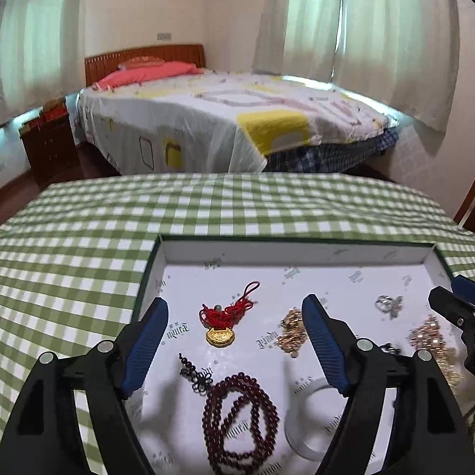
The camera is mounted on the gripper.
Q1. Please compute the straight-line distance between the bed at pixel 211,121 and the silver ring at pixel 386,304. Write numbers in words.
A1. Forty-three centimetres

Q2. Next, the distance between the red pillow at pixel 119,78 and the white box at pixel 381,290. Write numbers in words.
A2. Two hundred seven centimetres

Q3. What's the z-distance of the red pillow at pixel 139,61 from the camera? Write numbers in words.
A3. One hundred thirty-seven centimetres

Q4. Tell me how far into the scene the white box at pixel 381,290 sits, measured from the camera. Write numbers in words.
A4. Twenty centimetres

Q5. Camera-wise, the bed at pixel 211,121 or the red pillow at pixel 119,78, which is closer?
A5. The bed

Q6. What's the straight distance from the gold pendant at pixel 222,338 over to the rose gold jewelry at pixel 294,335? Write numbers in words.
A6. Six centimetres

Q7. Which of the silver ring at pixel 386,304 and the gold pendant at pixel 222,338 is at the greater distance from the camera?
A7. The silver ring

